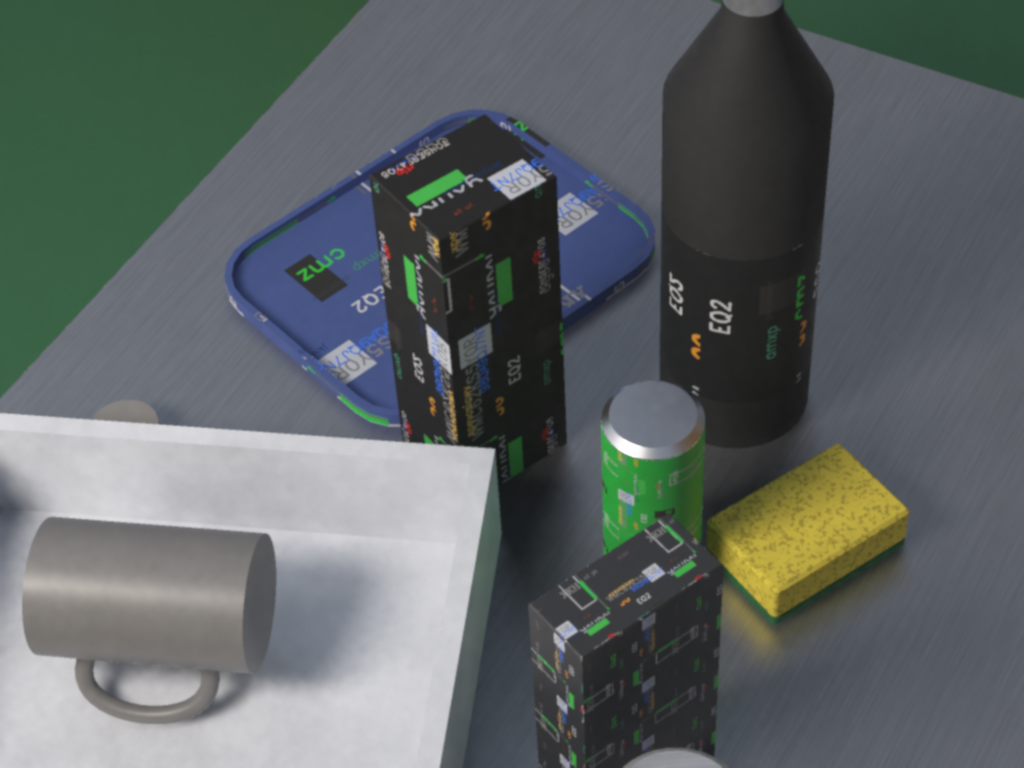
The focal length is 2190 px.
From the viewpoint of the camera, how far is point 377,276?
54.03 inches

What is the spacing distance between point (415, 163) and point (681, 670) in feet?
0.967

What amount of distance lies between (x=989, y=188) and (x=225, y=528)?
537mm

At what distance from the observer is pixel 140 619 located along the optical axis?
110.5 centimetres

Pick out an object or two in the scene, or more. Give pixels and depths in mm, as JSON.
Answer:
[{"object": "sponge", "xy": [807, 533], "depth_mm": 1189}, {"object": "box", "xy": [474, 295], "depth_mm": 1137}]

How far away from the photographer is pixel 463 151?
1134 millimetres

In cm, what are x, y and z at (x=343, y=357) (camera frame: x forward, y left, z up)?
(132.8, 10.2, 1.6)

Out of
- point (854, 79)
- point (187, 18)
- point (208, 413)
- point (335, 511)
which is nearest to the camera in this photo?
point (335, 511)

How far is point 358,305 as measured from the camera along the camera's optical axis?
53.41 inches

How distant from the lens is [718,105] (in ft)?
3.588

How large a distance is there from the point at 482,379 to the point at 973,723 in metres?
0.316

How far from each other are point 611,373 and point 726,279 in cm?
16.4

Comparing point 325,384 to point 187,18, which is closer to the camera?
point 325,384

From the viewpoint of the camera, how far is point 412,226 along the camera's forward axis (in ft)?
3.644

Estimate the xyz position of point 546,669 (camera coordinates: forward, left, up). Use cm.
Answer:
(101.8, -1.6, -13.3)

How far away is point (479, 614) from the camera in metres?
1.164

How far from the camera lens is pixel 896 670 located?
116.6 centimetres

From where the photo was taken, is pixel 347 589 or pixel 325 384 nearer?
pixel 347 589
